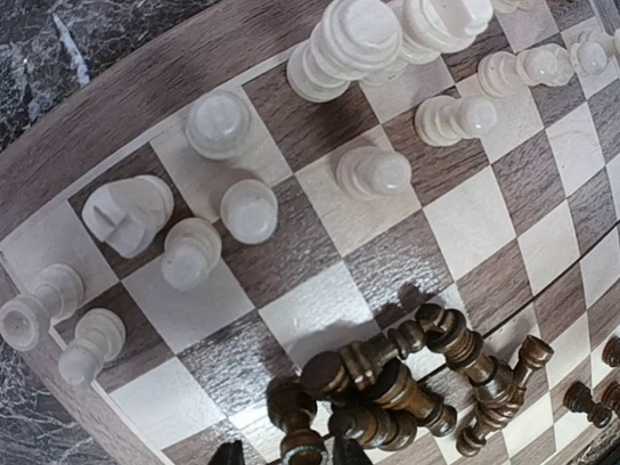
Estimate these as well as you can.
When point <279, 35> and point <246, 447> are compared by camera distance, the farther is point <246, 447>.
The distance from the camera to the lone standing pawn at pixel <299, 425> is 4.3 inches.
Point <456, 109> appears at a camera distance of 3.8 inches.
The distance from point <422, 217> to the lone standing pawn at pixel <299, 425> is 3.0 inches.
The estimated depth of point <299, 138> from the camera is 4.4 inches.
